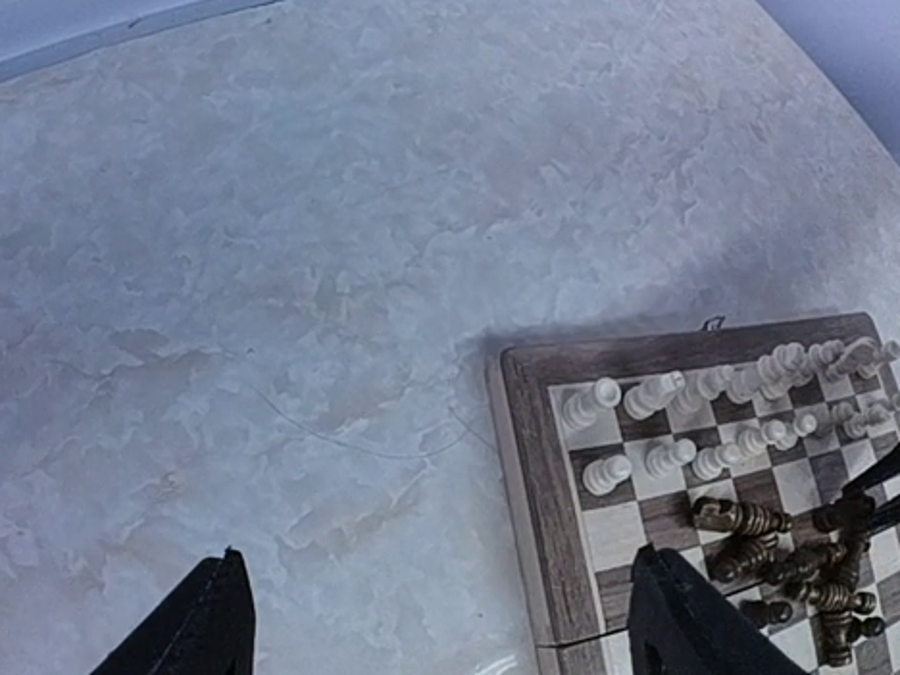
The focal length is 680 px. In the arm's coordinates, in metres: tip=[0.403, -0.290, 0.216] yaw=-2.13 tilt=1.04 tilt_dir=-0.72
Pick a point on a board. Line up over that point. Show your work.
Board: at (524, 504)
Going straight down, the gripper lands at: (317, 621)
Offset right in the image ~ 0.090 m
Offset up in the image ~ 0.053 m
Image right, in the arm's axes = (cos(yaw), sin(yaw)) = (cos(-2.13), sin(-2.13)) = (-0.531, -0.848)
Image up, in the arm's axes = (-sin(yaw), cos(yaw)) = (0.848, -0.531)
Move = offset right * image right + offset up * image up = 0.090 * (-0.531, -0.848) + 0.053 * (0.848, -0.531) = (-0.003, -0.104) m
Target = tip + move = (0.403, -0.290) + (-0.003, -0.104) = (0.400, -0.394) m
Length of the move = sqrt((-0.003)**2 + (-0.104)**2) = 0.104 m
Already lined up (within 0.02 m)? 0.104 >= 0.02, so no
